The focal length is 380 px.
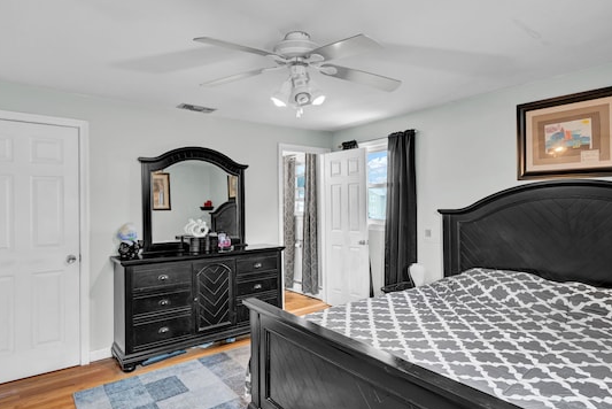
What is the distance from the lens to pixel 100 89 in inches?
127

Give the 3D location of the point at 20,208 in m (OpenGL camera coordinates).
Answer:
(-2.32, -0.03, -3.12)

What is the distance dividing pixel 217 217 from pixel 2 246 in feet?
5.99

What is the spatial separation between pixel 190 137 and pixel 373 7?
8.68 feet

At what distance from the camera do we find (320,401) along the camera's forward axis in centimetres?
178

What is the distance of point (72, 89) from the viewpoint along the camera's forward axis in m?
3.23

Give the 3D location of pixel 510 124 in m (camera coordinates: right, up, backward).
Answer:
(1.78, 0.69, -3.26)

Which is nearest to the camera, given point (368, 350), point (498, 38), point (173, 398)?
point (368, 350)

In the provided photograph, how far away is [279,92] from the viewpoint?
219 centimetres

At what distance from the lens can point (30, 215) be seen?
3.16 m

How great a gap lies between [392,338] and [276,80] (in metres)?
2.08

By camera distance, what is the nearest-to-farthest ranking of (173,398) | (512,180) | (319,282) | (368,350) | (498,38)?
(368,350) < (498,38) < (173,398) < (512,180) < (319,282)

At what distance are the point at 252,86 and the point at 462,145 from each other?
2.05 metres

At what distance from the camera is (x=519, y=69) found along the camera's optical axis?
2.80m

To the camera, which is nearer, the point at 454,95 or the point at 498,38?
the point at 498,38

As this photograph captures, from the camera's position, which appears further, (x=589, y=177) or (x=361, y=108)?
(x=361, y=108)

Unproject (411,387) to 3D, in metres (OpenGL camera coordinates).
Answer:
(0.37, -0.65, -1.32)

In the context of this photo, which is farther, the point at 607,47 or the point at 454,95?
the point at 454,95

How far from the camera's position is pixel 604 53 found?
8.18 ft

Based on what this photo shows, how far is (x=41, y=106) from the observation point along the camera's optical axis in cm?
323

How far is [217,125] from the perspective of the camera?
166 inches

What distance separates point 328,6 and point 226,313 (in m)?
2.90

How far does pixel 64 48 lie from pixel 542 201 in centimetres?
358
